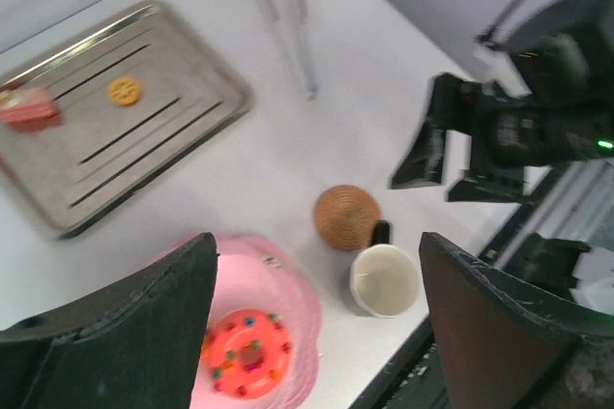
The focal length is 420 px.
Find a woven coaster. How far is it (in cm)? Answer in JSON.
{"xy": [347, 210], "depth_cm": 61.2}
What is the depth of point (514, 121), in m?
0.348
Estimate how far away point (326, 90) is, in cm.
68.0
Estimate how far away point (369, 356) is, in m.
0.555
